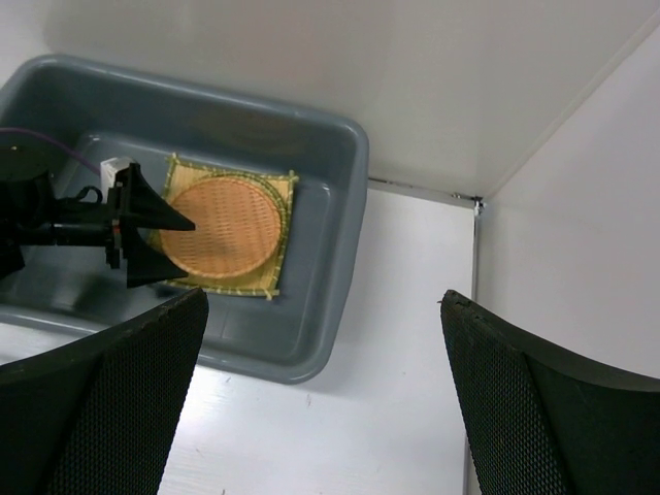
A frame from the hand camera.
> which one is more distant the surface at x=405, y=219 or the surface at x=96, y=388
the surface at x=405, y=219
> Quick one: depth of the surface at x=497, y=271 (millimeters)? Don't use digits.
six hundred fifty millimetres
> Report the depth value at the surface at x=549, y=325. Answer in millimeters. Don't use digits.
four hundred eighty-four millimetres
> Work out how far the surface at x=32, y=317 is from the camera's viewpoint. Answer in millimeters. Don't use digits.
four hundred forty-six millimetres
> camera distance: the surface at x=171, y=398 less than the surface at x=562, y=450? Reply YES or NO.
NO
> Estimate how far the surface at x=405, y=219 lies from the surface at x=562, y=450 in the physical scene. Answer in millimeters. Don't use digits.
six hundred forty-four millimetres
